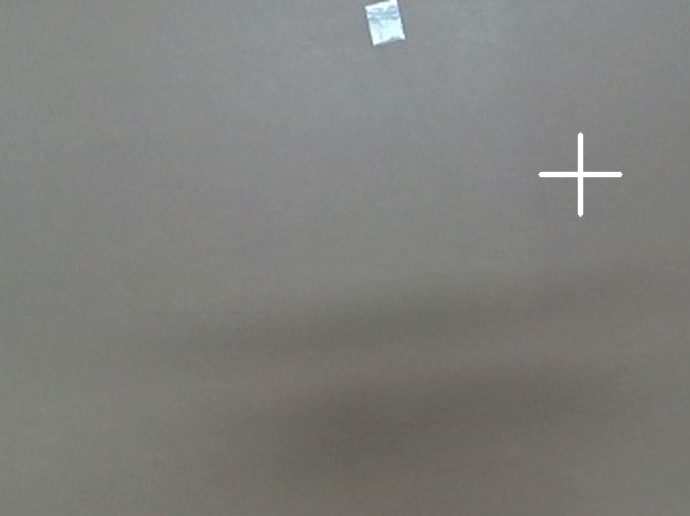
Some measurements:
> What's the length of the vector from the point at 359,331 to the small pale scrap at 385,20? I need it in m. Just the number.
0.237
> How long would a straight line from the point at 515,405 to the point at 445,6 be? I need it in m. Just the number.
0.311
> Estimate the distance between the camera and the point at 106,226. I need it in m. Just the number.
0.613
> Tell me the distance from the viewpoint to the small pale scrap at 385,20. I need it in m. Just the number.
0.570
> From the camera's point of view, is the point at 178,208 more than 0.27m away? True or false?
true
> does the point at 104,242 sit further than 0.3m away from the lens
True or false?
true
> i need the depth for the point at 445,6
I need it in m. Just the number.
0.565
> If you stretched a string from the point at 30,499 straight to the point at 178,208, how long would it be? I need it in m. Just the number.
0.276
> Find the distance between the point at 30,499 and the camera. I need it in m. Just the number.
0.655
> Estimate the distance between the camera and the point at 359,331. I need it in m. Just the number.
0.608
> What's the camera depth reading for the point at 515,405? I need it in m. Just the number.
0.606
